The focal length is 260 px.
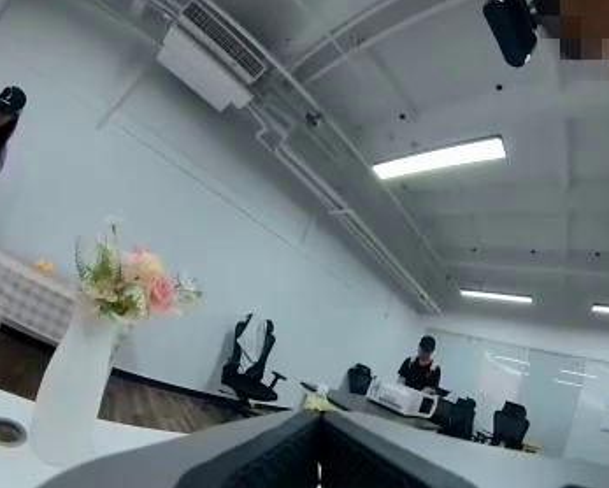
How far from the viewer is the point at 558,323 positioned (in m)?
3.452

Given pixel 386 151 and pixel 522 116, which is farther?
pixel 386 151

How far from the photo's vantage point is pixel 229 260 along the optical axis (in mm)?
2873

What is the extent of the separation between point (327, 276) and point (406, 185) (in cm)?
180.3

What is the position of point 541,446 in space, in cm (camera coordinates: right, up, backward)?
(386.5, -313.4, -256.0)

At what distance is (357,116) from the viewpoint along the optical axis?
307.6cm

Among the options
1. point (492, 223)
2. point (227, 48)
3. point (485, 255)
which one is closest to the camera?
point (227, 48)

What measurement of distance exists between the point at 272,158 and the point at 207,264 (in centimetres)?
151.7

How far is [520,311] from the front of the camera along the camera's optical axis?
4.096 meters

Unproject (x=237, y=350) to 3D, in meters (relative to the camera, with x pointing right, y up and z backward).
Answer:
(-0.686, -1.056, -2.493)

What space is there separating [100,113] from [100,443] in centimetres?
286.0

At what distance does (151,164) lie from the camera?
2.413 m

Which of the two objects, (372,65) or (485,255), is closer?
(372,65)

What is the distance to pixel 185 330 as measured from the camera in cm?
251.6

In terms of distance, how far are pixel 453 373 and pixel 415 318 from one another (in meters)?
1.454

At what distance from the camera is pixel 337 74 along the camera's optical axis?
265.0 cm

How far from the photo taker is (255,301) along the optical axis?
9.966 ft

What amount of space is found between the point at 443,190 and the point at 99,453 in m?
4.159

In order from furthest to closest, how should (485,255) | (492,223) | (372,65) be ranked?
(485,255), (492,223), (372,65)

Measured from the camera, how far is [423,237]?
3.467 m

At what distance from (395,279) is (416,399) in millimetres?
3140

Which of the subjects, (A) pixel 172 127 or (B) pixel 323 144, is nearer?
(A) pixel 172 127

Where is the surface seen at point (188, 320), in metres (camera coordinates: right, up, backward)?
(-1.208, -0.761, -2.550)
